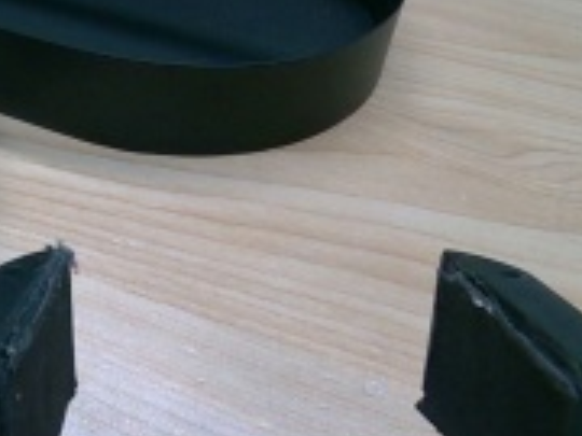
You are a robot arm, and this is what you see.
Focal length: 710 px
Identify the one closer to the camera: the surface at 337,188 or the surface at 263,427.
surface at 263,427
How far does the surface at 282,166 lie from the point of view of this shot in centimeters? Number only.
21.0
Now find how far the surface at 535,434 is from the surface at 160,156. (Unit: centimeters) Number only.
14.6
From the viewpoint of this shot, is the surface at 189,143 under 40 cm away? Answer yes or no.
yes
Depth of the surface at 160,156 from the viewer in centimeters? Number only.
20.3
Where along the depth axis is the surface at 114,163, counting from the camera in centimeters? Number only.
19.8
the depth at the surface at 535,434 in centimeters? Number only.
7.8
